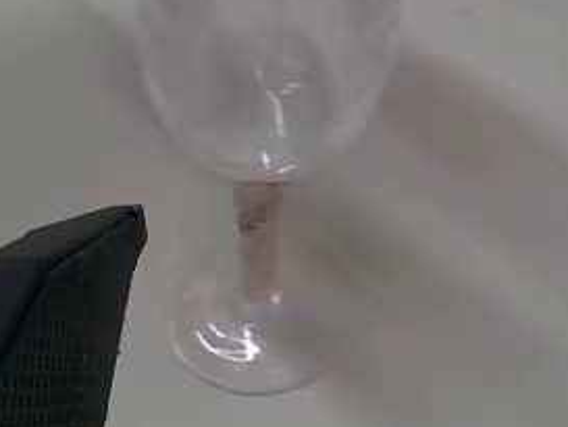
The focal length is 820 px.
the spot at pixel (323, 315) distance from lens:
31.1 cm
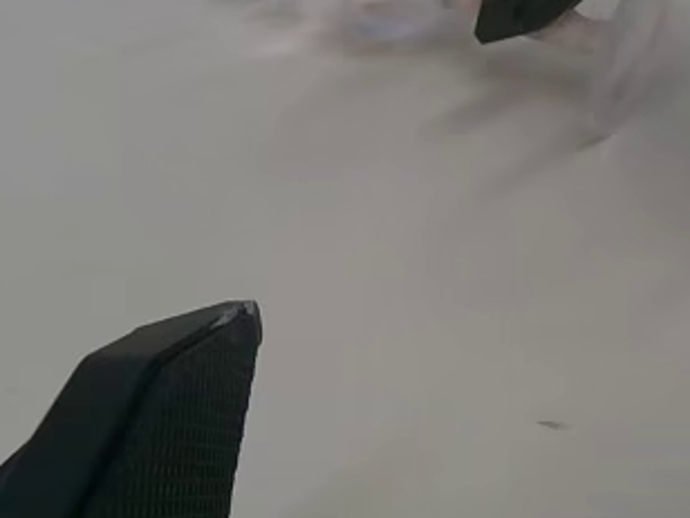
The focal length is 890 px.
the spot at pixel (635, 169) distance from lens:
29.6 cm
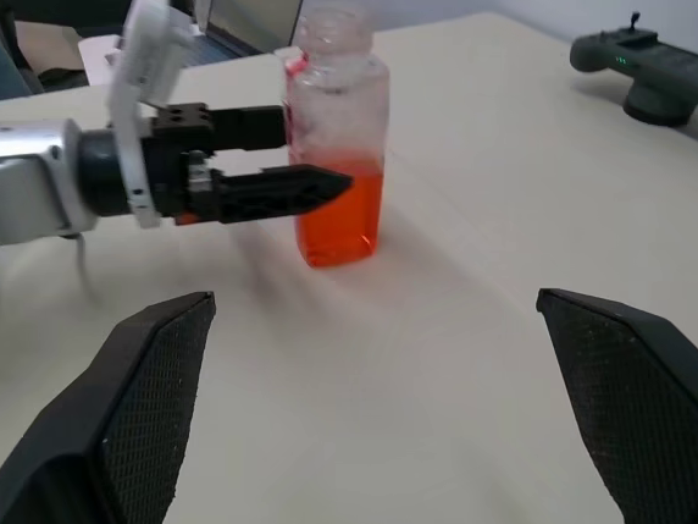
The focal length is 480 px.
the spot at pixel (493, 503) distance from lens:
21.8 cm
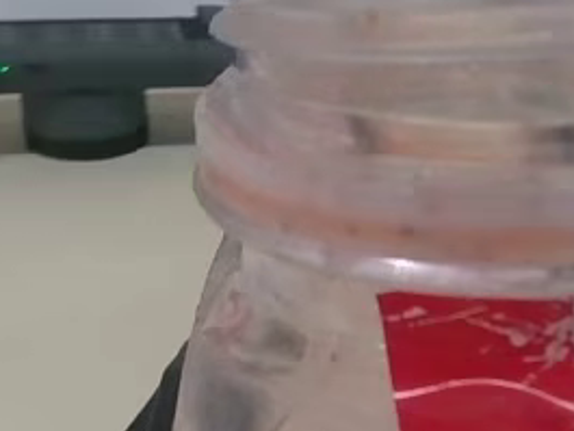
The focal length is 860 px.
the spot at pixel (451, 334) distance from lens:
5.8 cm
